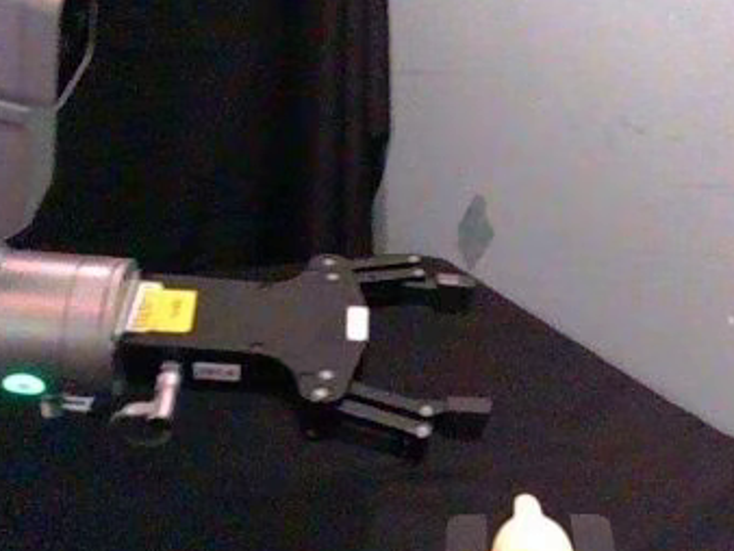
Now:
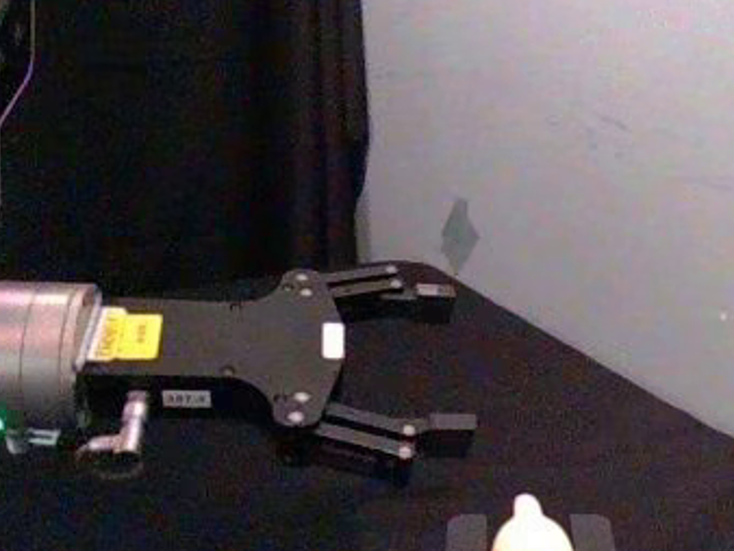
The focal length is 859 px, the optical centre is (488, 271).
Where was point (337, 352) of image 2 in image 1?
[361, 334]
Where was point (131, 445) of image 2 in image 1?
[163, 413]
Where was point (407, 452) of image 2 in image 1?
[424, 431]
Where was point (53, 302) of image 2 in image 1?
[96, 274]
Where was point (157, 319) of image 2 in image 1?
[192, 295]
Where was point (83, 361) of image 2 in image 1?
[121, 331]
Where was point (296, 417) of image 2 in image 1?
[320, 393]
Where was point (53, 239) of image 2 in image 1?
[79, 218]
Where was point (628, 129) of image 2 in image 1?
[646, 133]
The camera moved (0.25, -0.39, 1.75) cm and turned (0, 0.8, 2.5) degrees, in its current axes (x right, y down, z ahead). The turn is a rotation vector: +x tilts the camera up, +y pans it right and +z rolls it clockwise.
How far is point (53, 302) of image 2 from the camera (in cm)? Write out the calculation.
In image 1: (96, 274)
Lens distortion: small
Without the rotation = (96, 274) rotated by (0, -0.8, -2.5) degrees = (82, 291)
Shift in x = 82 - 53 = 29 px
Pixels from centre = 82 - 488 = -406 px
Depth = (focal length × move right - pixels from centre × move ahead) / shift = (859 × 0.25 - (-406) × 1.75) / 29 = (214.75 - (-710.5)) / 29 = 925.25 / 29 = 31.9 cm
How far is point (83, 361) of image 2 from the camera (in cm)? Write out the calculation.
In image 1: (121, 331)
Lens distortion: small
Without the rotation = (121, 331) rotated by (0, -0.8, -2.5) degrees = (110, 348)
Shift in x = 110 - 83 = 27 px
Pixels from centre = 110 - 488 = -378 px
Depth = (focal length × move right - pixels from centre × move ahead) / shift = (859 × 0.25 - (-378) × 1.75) / 27 = (214.75 - (-661.5)) / 27 = 876.25 / 27 = 32.5 cm
